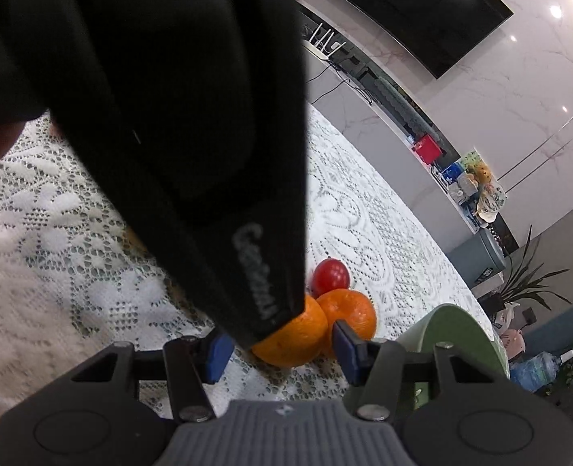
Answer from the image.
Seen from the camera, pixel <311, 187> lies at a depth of 32 centimetres.
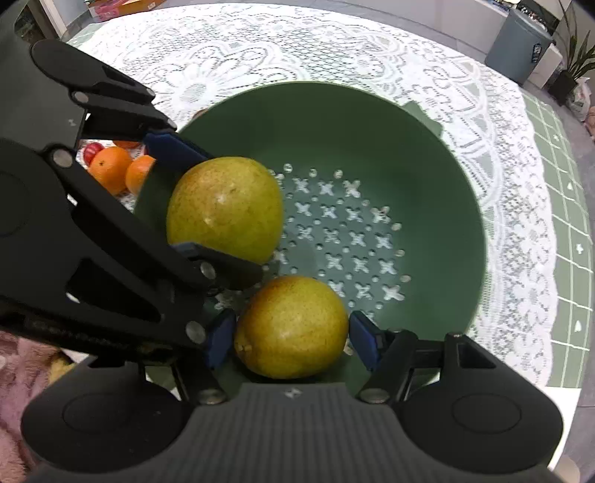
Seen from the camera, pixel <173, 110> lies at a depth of 26 centimetres.
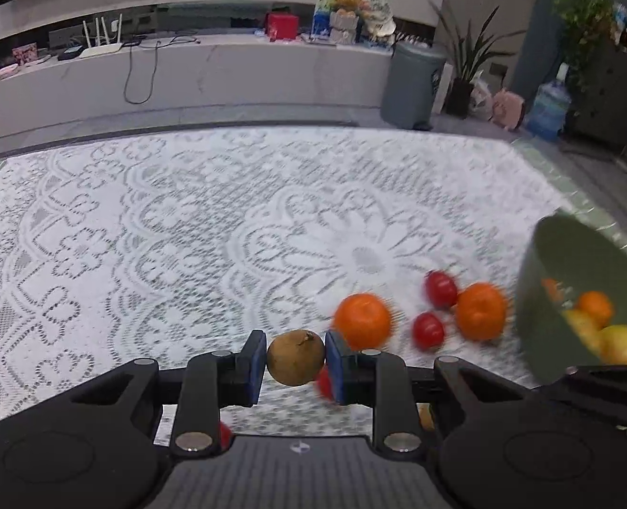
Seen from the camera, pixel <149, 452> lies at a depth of 5 centimetres.
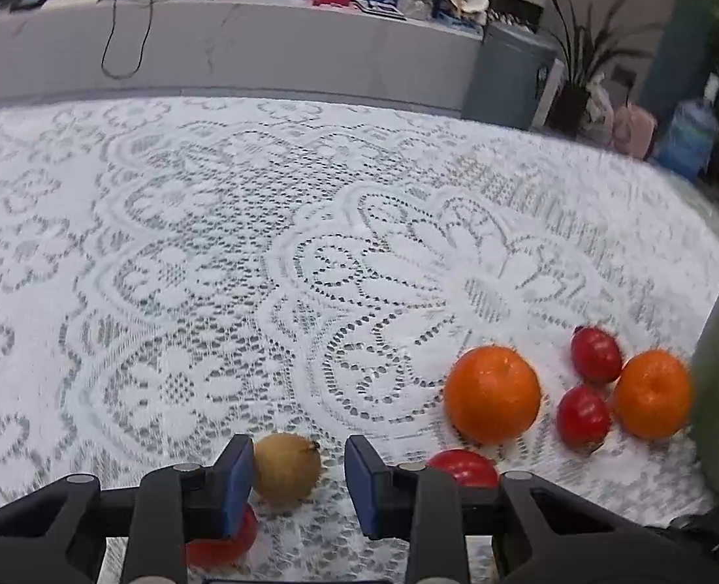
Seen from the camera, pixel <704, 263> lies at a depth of 43 centimetres.
